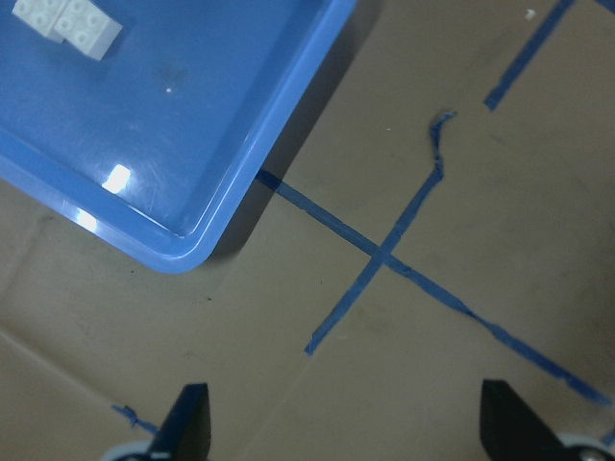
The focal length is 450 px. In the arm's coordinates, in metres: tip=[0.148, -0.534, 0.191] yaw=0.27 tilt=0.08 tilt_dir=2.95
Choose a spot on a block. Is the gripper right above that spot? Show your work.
Block: at (82, 24)
Going straight down, the gripper lands at: (343, 284)
Error right in the picture: about -0.186 m
Error up in the picture: about 0.199 m
Picture right, in the arm's axes = (cos(yaw), sin(yaw)) = (cos(0.27), sin(0.27)) = (0.964, 0.267)
Picture up, in the arm's axes = (-sin(yaw), cos(yaw)) = (-0.267, 0.964)
Move = error right * picture right + error up * picture up = -0.186 * (0.964, 0.267) + 0.199 * (-0.267, 0.964) = (-0.232, 0.142) m
Goal = tip + move = (0.148, -0.534) + (-0.232, 0.142) = (-0.084, -0.392) m
Distance to move = sqrt((-0.232)^2 + 0.142^2) = 0.272 m
Lined up (within 0.02 m)? 0.272 >= 0.02, so no
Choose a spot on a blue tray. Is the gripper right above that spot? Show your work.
Blue tray: at (144, 143)
Going straight down, the gripper lands at: (343, 284)
Error right in the picture: about -0.154 m
Error up in the picture: about 0.115 m
Picture right, in the arm's axes = (cos(yaw), sin(yaw)) = (cos(0.27), sin(0.27)) = (0.964, 0.267)
Picture up, in the arm's axes = (-sin(yaw), cos(yaw)) = (-0.267, 0.964)
Move = error right * picture right + error up * picture up = -0.154 * (0.964, 0.267) + 0.115 * (-0.267, 0.964) = (-0.179, 0.070) m
Goal = tip + move = (0.148, -0.534) + (-0.179, 0.070) = (-0.031, -0.464) m
Distance to move = sqrt((-0.179)^2 + 0.070^2) = 0.192 m
Lined up (within 0.02 m)? 0.192 >= 0.02, so no
